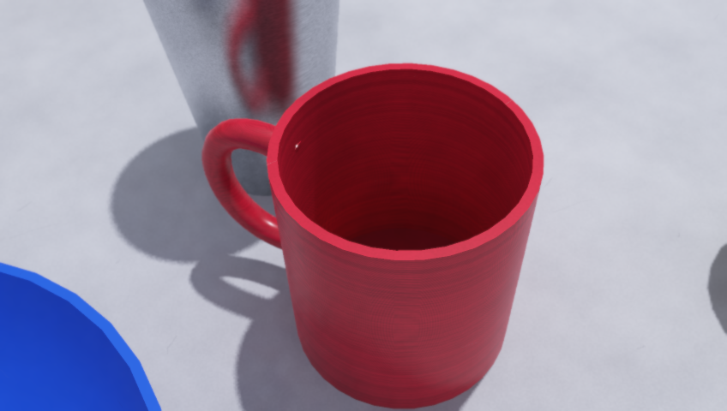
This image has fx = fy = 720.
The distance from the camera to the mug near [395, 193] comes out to 0.274 metres.
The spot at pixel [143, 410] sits 0.189 metres from the camera.
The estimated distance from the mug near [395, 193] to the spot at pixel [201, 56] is 0.086 metres.
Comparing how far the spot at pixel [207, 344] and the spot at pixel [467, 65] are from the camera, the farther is the spot at pixel [467, 65].
